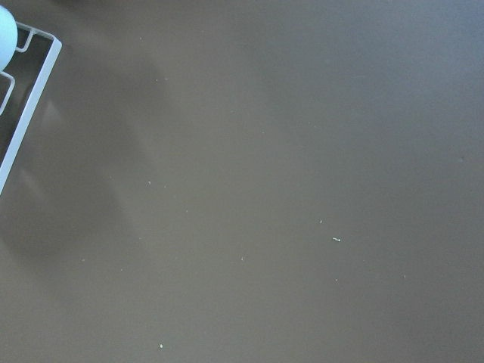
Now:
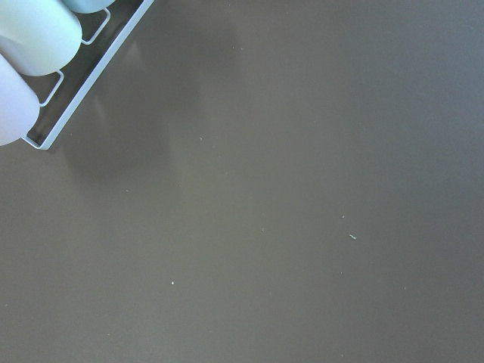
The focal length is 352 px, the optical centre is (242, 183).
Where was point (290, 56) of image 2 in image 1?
[218, 73]
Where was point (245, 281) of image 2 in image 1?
[239, 321]
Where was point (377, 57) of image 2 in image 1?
[306, 51]
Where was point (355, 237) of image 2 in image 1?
[339, 239]
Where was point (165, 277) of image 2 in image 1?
[152, 345]
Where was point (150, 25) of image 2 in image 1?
[62, 79]
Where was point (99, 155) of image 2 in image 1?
[42, 232]
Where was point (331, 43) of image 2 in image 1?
[256, 49]
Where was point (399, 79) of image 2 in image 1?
[334, 67]
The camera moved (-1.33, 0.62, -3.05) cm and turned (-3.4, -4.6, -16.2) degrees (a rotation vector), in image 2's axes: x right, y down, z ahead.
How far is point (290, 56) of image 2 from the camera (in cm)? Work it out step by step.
Match in image 1: (218, 73)
Lens distortion: small
With the camera's turn undone = (218, 73) rotated by (3.4, 4.6, 16.2) degrees = (281, 51)
Shift in x = 281 − 290 = -9 px, too small to triangulate
Estimated depth ≈ 38.9 cm
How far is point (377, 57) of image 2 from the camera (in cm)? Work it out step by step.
Match in image 1: (306, 51)
Lens distortion: small
With the camera's turn undone = (306, 51) rotated by (3.4, 4.6, 16.2) degrees = (376, 52)
Shift in y = 52 − 57 = -5 px, too small to triangulate
Estimated depth ≈ 38.5 cm
